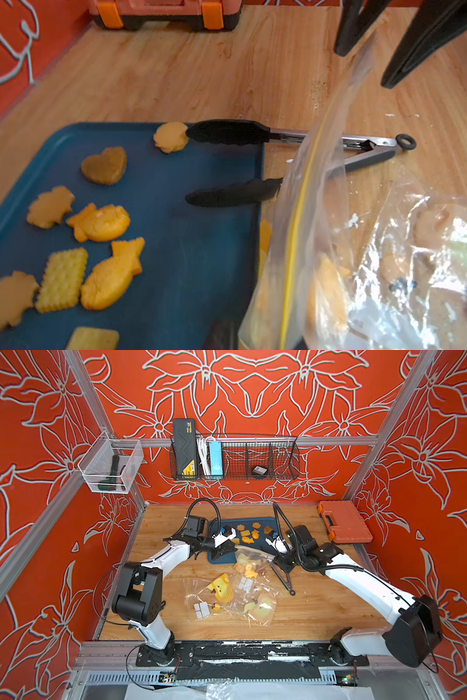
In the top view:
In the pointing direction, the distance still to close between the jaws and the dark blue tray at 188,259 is 14.2 centimeters.
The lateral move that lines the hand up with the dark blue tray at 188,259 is 6.4 centimeters left.
